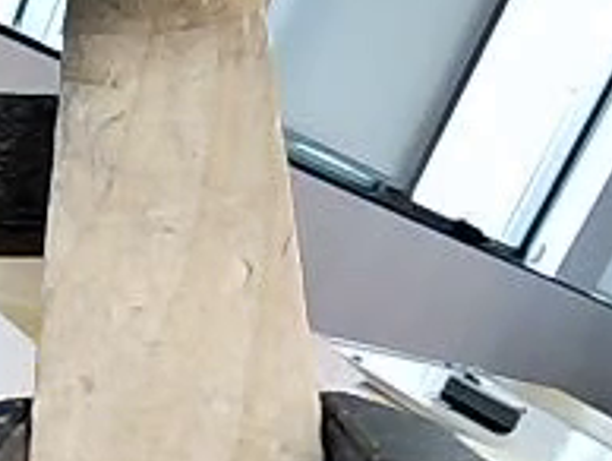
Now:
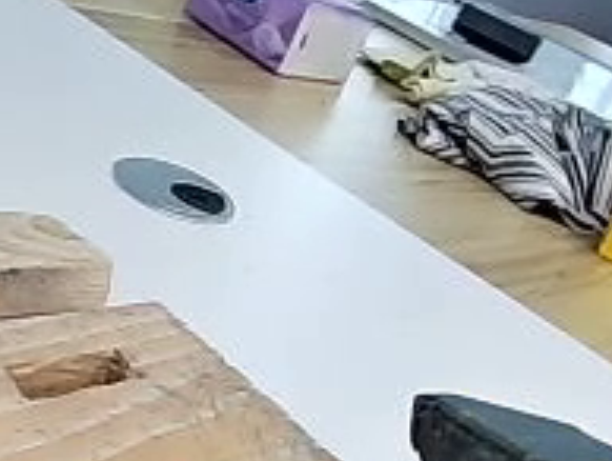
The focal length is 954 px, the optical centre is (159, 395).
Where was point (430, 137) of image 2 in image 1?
out of view
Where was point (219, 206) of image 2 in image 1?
out of view
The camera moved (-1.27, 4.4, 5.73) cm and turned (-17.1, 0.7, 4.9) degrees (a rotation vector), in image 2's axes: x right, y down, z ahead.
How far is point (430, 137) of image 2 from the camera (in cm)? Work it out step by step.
Same point in image 1: out of view, so can't triangulate
Depth ≈ 75.0 cm
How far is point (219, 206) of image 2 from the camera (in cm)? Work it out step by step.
Same point in image 1: out of view, so can't triangulate
Depth ≈ 45.9 cm
